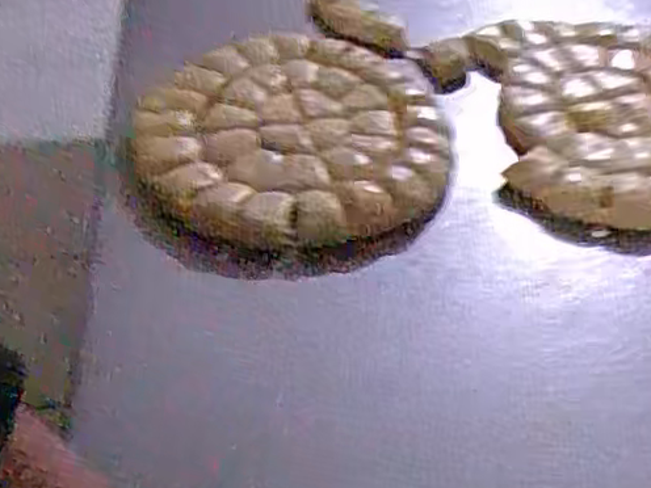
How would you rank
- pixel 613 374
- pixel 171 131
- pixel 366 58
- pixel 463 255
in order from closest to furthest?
pixel 613 374
pixel 463 255
pixel 171 131
pixel 366 58

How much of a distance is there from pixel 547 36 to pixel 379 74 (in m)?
0.191

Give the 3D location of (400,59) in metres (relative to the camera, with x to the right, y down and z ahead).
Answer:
(0.073, -0.178, 0.811)

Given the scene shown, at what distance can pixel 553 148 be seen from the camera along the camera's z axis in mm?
708

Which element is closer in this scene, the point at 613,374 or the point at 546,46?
the point at 613,374

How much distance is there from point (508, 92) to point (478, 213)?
16.6cm

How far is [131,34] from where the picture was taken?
0.881 m

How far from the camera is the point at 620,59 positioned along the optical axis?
0.806m

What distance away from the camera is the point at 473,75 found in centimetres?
80.4

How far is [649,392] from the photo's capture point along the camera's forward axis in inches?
21.04

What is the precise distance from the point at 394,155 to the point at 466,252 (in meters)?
0.108

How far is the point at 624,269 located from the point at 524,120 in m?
0.178

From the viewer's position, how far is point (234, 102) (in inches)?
29.68

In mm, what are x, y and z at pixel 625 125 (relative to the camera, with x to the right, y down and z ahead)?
(257, -102, 717)

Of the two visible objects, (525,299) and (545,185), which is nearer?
(525,299)

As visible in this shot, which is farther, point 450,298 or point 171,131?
point 171,131

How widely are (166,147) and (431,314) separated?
0.894ft

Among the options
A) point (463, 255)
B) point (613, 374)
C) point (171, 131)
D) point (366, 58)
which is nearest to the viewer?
point (613, 374)

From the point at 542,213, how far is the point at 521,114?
0.379ft

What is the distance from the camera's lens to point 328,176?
664 millimetres

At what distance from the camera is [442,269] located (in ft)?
2.013

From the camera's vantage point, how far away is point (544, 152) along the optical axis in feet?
2.255

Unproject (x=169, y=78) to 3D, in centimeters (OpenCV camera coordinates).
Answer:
(-14.8, -15.8, 80.4)
